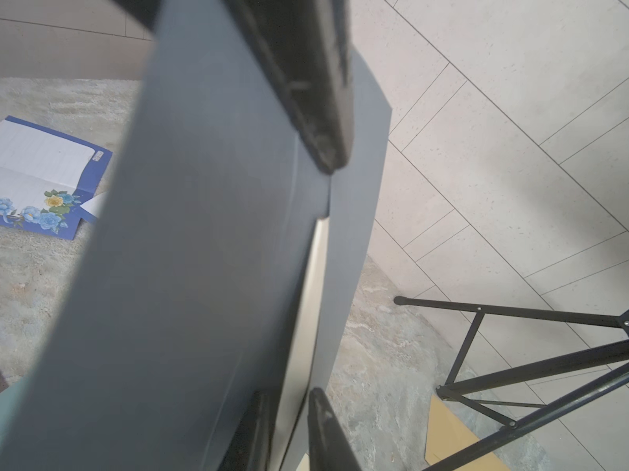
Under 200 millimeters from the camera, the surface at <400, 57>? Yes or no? no
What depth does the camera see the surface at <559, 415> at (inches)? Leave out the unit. 12.9
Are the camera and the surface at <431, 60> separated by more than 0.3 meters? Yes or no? yes
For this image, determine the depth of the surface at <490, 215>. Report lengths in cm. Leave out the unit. 49.2
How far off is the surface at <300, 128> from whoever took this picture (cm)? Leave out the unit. 6.4
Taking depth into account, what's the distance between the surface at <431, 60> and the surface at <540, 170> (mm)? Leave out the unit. 228
